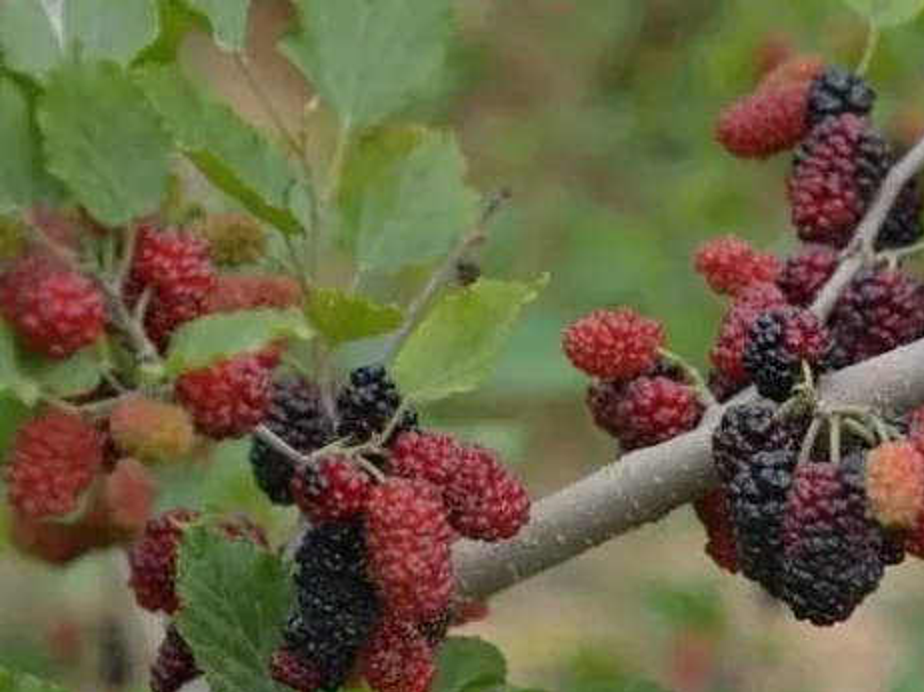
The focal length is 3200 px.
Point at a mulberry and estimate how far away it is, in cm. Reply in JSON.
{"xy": [829, 545], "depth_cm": 49.0}
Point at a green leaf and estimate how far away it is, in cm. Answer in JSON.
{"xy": [223, 147], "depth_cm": 54.1}
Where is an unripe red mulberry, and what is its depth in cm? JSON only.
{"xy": [409, 547], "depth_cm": 48.6}
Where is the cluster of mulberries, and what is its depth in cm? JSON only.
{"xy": [831, 505], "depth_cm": 48.9}
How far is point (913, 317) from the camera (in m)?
0.54
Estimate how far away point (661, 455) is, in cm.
51.7
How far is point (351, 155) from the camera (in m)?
0.58
